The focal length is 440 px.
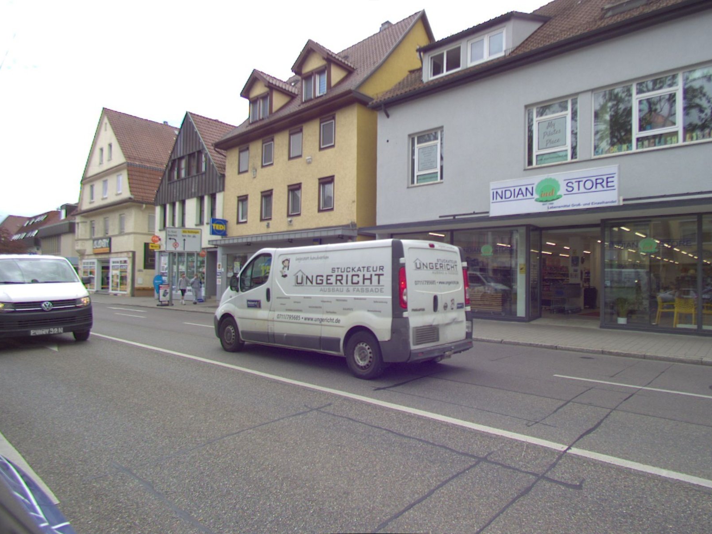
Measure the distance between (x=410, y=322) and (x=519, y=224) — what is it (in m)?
9.42

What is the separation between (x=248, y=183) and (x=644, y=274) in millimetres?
19121

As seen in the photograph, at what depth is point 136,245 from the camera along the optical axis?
34.4 meters

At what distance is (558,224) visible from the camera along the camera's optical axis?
13669mm

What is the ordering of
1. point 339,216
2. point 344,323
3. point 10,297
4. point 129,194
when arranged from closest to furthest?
point 344,323 < point 10,297 < point 339,216 < point 129,194

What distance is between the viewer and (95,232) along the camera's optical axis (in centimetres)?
3980

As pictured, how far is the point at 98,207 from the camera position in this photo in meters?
39.8

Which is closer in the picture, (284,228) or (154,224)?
(284,228)

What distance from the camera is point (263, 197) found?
23.1 metres

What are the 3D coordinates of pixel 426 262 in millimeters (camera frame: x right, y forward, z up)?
(880, 5499, 50)

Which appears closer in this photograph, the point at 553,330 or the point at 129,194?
the point at 553,330

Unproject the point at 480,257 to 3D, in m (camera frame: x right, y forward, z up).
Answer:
(1.58, 5.54, 0.11)

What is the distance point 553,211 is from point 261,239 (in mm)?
13722

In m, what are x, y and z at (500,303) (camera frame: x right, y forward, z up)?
(1.92, 5.79, -0.47)

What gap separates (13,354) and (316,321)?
244 inches

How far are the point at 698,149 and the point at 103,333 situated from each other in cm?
1551

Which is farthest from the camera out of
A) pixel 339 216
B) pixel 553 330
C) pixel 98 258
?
pixel 98 258

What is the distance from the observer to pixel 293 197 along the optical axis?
2155 cm

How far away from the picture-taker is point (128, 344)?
9591mm

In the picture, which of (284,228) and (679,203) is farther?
(284,228)

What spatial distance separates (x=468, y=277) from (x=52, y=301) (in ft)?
30.3

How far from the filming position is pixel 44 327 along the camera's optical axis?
32.0 ft

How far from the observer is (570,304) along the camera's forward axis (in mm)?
17798
